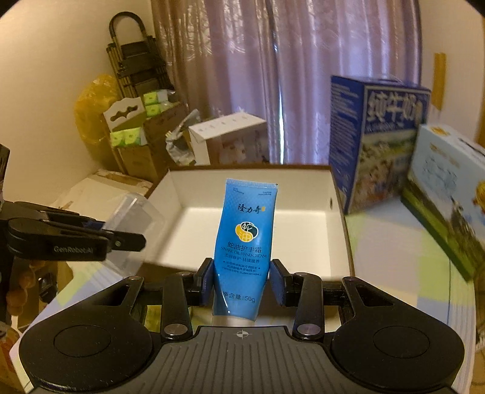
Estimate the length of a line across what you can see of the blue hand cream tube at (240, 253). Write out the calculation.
Physical size ≈ 3.6 cm
Edges: (215, 251), (270, 257)
Apparent size = √((270 - 215)² + (257 - 251)²) = 55 px
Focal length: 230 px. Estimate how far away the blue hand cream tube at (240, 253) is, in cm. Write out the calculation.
Depth = focal length · physical size / apparent size = 230 · 3.6 / 55 = 15.1 cm
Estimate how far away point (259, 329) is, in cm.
5.8
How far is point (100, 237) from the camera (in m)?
0.155
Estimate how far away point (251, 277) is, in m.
0.137
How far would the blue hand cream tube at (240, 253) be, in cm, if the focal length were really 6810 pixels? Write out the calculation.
Depth = focal length · physical size / apparent size = 6810 · 3.6 / 55 = 445.7 cm
